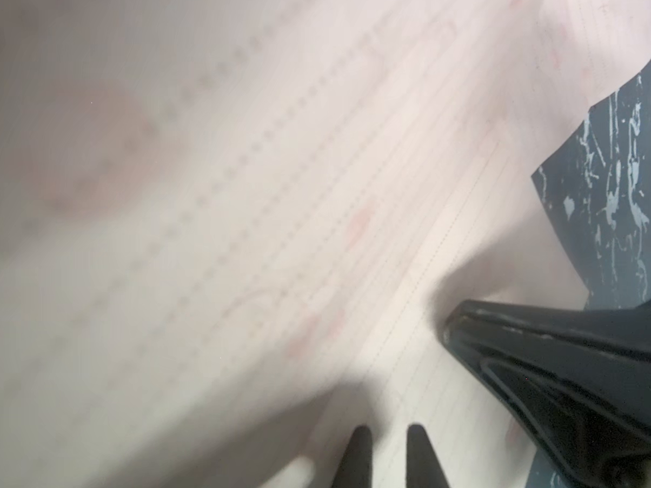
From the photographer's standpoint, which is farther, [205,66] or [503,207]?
[503,207]

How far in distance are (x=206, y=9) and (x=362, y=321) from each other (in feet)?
0.223

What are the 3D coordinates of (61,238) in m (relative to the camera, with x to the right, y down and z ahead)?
(-0.038, -0.001, 0.061)

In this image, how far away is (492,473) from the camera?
0.128 meters

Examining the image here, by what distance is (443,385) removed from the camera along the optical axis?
11.2 cm

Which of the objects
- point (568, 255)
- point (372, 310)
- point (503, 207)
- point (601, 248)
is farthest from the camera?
point (601, 248)

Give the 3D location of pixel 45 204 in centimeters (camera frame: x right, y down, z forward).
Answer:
(-3.9, -0.5, 6.0)

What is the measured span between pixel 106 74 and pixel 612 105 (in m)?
0.241

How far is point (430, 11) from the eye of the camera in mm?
92

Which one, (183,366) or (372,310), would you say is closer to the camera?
(183,366)

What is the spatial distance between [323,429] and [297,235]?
4.5 cm

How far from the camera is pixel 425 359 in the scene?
0.106 meters

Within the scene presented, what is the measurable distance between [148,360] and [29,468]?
1.9 centimetres

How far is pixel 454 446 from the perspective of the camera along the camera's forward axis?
0.381 feet

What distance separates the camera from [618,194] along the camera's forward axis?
19.4cm

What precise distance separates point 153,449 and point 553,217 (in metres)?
0.162

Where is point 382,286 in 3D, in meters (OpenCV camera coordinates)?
(0.015, 0.010, 0.094)

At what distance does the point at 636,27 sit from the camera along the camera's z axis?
0.656 ft

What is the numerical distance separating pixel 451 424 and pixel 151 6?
0.413ft

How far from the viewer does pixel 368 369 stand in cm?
9.4

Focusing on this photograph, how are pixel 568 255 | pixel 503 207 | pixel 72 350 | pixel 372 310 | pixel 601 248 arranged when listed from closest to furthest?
pixel 72 350
pixel 372 310
pixel 503 207
pixel 568 255
pixel 601 248

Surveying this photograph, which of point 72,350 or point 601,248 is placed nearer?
point 72,350

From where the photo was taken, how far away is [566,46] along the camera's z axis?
0.491 feet
